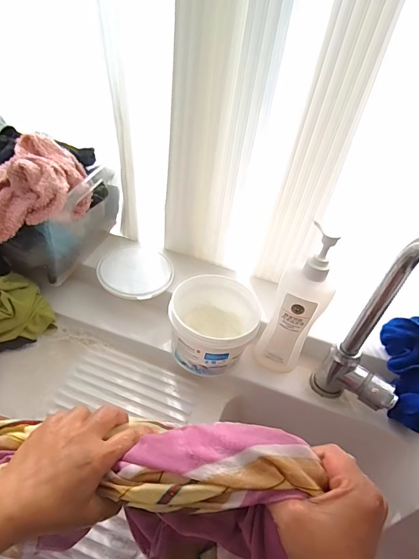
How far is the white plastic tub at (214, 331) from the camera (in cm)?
60.0
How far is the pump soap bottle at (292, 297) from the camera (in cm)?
54.0
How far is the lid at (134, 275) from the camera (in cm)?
67.5
